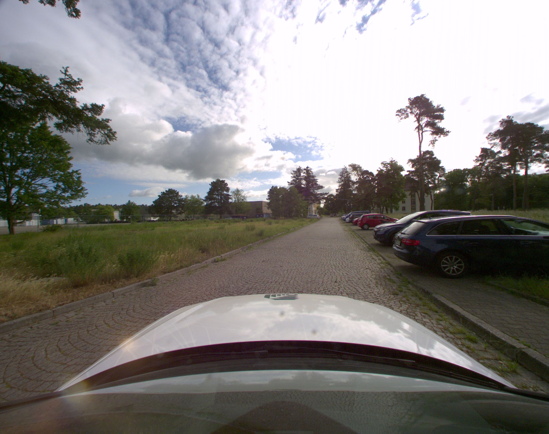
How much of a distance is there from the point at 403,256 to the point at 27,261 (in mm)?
11005

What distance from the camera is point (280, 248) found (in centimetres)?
930

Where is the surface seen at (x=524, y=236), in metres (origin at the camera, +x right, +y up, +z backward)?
(5.35, -0.45, -4.45)

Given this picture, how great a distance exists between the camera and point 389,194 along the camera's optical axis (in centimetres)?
6611

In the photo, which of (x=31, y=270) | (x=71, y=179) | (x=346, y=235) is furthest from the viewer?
(x=71, y=179)

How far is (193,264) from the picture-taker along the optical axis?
22.2ft

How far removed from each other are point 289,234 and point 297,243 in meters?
6.24

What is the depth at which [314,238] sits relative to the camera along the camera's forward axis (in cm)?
1311

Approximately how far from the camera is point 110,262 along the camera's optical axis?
5668mm

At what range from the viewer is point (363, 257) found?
7336 mm

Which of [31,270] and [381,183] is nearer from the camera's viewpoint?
[31,270]

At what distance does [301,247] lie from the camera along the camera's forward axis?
31.0 feet

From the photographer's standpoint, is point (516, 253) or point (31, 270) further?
point (31, 270)

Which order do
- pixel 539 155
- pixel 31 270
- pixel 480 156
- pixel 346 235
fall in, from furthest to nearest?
1. pixel 480 156
2. pixel 539 155
3. pixel 346 235
4. pixel 31 270

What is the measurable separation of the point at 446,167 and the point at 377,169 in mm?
23540

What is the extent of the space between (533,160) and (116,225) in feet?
257

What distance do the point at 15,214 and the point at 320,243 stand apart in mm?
25991

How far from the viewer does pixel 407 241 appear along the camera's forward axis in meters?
5.33

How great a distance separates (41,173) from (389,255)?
2826 centimetres

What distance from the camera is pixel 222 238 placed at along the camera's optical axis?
32.8 ft

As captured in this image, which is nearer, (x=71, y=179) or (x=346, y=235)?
(x=346, y=235)

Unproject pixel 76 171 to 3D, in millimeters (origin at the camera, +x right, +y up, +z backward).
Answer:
(-19305, 4204, -19606)

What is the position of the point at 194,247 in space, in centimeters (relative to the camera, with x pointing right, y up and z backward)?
(-327, -121, -800)
